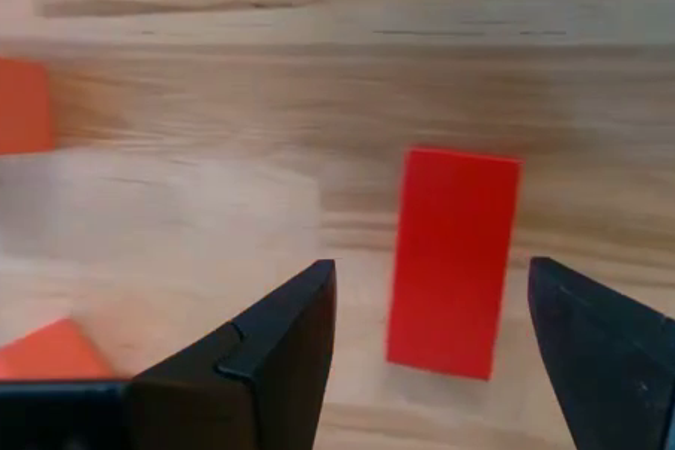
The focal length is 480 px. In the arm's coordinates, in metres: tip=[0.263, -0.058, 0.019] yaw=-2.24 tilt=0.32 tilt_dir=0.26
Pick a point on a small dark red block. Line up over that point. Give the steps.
Small dark red block: pixel (456, 261)
Going straight down, the gripper lands at: (450, 255)
Gap right in the image ≈ 0.002 m
Gap up in the image ≈ -0.002 m
Image right, in the arm's axes = (cos(yaw), sin(yaw)) = (cos(-2.24), sin(-2.24)) = (-0.620, -0.784)
Image up, in the arm's axes = (-sin(yaw), cos(yaw)) = (0.784, -0.620)
Move = gap right × image right + gap up × image up = 0.002 × (-0.620, -0.784) + (-0.002) × (0.784, -0.620) = (-0.003, 0.000) m
New position = tip + move = (0.263, -0.058) + (-0.003, 0.000) = (0.260, -0.058) m
Length of the move = √((-0.003)² + 0.000²) = 0.003 m
Lined up before the move (within 0.02 m)? 0.003 < 0.02, so yes
